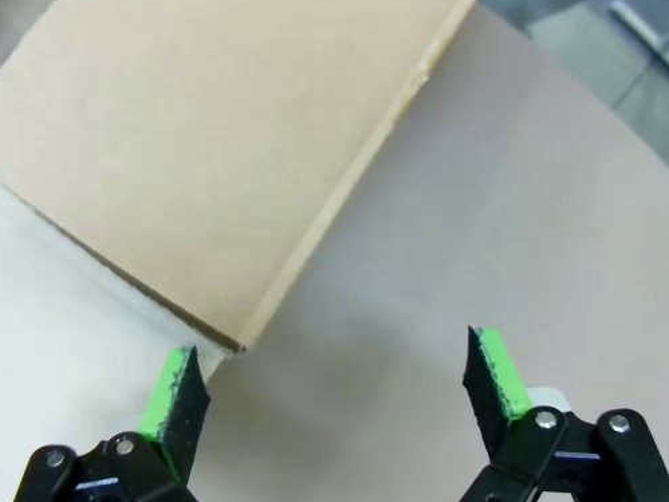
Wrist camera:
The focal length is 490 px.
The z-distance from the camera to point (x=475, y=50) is 11.9 in.
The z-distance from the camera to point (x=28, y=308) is 5.9 in.
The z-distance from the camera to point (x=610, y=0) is 51.9 in.
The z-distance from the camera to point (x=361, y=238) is 10.8 in.
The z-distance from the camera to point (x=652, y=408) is 11.8 in.
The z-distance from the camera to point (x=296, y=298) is 10.5 in.
